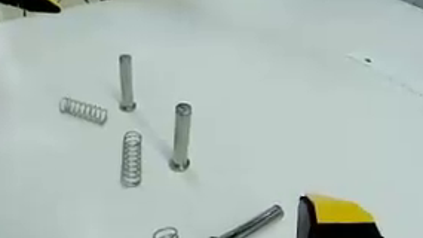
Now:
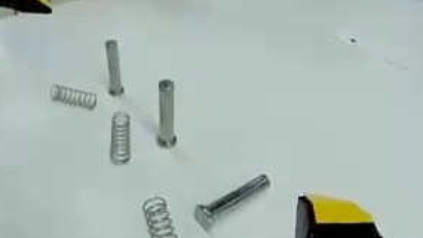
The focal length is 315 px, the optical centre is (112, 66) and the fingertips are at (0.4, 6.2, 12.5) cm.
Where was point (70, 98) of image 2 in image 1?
[79, 112]
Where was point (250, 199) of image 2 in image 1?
[263, 230]
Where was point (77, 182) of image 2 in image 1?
[85, 204]
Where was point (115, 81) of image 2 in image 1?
[127, 96]
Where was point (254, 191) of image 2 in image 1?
[267, 222]
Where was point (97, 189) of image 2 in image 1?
[105, 213]
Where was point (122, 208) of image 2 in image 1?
[131, 235]
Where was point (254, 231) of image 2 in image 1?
out of view
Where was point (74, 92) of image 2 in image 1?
[84, 106]
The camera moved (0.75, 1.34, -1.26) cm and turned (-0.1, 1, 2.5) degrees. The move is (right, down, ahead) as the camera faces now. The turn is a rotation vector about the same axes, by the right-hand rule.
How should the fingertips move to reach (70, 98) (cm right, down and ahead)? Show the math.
In image 1: (79, 112)
Lens distortion: small
Corrected for the turn = (79, 112) rotated by (0.1, -1, -2.5) degrees = (75, 113)
Parallax in y = 113 - 98 = 15 px
Pixels from centre = 113 - 66 = 47 px
Depth = (focal length * move down - pixels from centre * move ahead) / parallax = (315 * 1.34 - 47 * (-1.26)) / 15 = (422.1 - (-59.22)) / 15 = 481.32 / 15 = 32.1 cm
Right of the camera = (x - centre x) * depth / focal length = (70 - 112) * 32.1 / 315 = -4.3 cm
Down from the camera = (y - centre y) * depth / focal length = (98 - 66) * 32.1 / 315 = 3.3 cm
From the fingertips = (right, down, depth) - fingertips = (-4.3, 3.3, 32.1) - (0.4, 6.2, 12.5) = (-4.7, -2.9, 19.6) cm
Between the fingers? no
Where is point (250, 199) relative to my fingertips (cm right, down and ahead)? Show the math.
In image 1: (263, 230)
Lens distortion: too large to triangulate
Depth by eye ~ 18.9 cm
Right of the camera ~ 9.6 cm
Down from the camera ~ 9.2 cm
From the fingertips = (right, down, depth) - fingertips = (9.6, 9.2, 18.9) - (0.4, 6.2, 12.5) = (9.2, 3.0, 6.4) cm
Between the fingers? no
